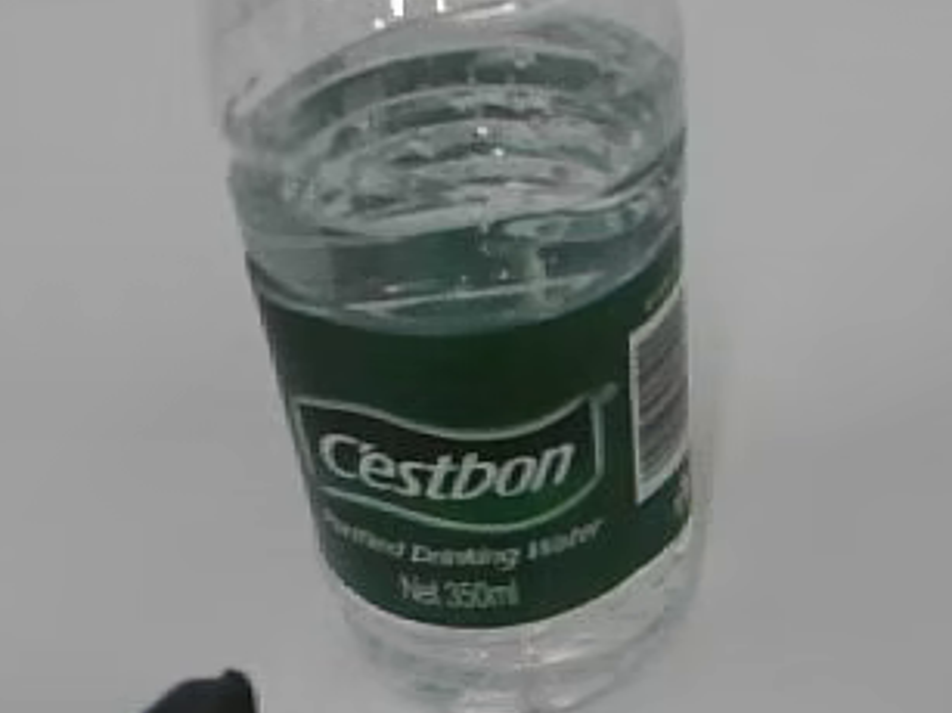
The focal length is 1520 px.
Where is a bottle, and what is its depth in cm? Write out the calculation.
Pixel: (444, 38)
Endpoints: (243, 232), (679, 204)
Size in the image = √((679 − 243)² + (232 − 204)²) = 437 px
Actual size ≈ 5.6 cm
Distance = focal length × actual size / size in the image = 1520 × 5.6 / 437 = 19.5 cm
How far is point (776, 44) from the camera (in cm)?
40.9
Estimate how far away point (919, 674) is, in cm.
24.2
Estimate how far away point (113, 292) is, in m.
0.34
